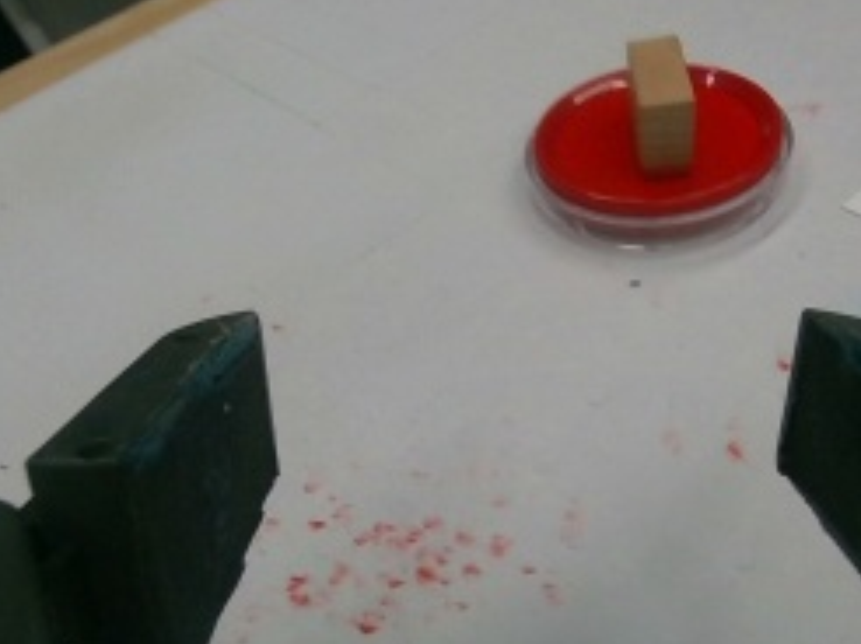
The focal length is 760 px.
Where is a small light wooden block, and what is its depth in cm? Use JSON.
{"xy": [656, 61], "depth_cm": 21.2}
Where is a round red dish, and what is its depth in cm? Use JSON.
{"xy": [586, 162], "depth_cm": 22.8}
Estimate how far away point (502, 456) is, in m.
0.184
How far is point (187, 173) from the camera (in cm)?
28.2
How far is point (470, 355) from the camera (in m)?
0.206
